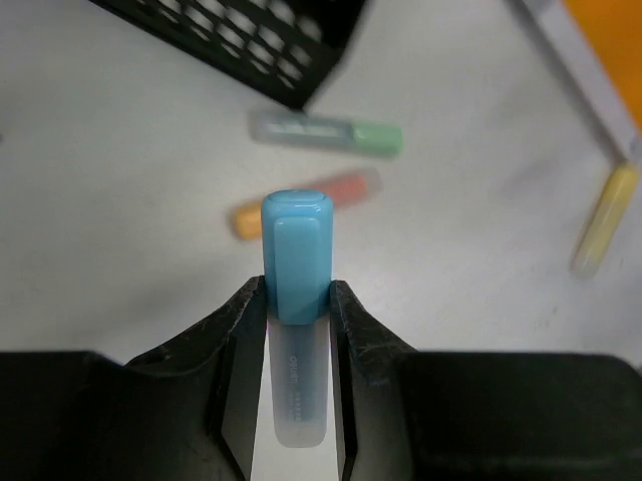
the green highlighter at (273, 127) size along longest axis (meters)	0.128
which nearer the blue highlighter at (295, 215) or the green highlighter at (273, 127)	blue highlighter
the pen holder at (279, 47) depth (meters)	0.239
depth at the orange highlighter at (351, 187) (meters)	0.318
